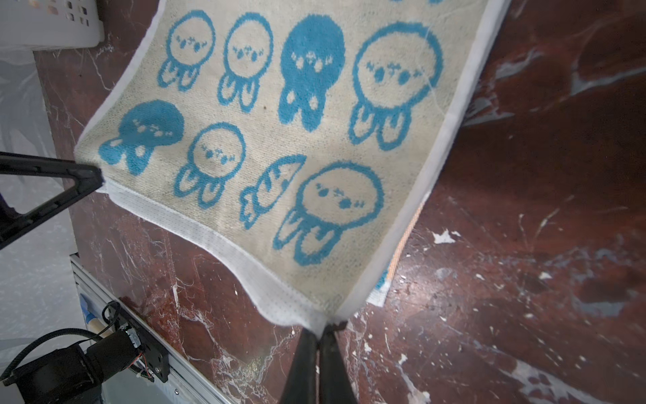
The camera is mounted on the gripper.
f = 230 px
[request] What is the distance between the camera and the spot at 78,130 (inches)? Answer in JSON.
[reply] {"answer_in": 15.2}
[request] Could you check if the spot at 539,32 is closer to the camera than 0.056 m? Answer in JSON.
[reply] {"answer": false}
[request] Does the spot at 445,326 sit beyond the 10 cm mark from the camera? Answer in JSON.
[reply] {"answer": true}
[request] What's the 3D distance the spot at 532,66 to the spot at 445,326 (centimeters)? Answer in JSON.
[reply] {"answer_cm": 15.0}
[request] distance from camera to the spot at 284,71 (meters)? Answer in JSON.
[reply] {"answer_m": 0.160}
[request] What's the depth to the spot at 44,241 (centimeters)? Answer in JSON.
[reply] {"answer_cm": 53.2}
